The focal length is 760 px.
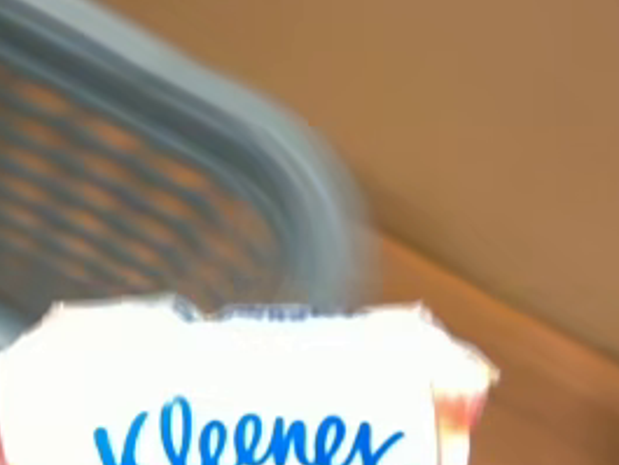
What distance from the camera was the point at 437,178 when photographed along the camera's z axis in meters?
0.606

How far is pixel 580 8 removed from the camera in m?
0.468

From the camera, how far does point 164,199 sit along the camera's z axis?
13.19 inches

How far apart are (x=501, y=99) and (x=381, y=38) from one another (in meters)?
0.091

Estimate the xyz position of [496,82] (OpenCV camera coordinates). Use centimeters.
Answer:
(12.4, -10.0, 52.5)

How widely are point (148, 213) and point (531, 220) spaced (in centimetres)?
35.7

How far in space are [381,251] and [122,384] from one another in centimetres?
60.3

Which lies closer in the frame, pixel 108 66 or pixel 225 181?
pixel 108 66

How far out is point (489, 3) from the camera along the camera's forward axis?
48.4cm

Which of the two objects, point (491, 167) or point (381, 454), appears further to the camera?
point (491, 167)

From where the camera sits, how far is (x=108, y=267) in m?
0.394

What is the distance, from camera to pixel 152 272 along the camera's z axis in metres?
0.381

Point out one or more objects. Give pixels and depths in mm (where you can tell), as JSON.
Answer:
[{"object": "grey mesh basket", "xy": [185, 85]}, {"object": "Kleenex tissue pack", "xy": [246, 456], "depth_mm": 64}]

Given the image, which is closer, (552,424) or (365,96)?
(365,96)

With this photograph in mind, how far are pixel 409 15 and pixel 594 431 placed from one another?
14.81 inches

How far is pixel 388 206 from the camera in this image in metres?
0.649

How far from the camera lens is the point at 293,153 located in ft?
0.946

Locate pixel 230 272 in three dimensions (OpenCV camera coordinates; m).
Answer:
(-0.037, 0.018, 0.346)
